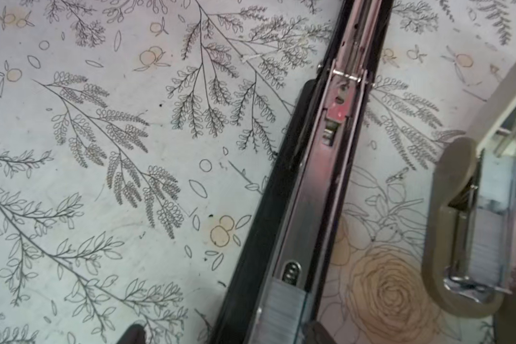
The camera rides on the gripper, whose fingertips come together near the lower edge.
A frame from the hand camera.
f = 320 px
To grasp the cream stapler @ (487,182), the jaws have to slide right.
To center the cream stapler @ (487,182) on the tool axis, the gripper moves 0.106 m to the right and 0.022 m up.
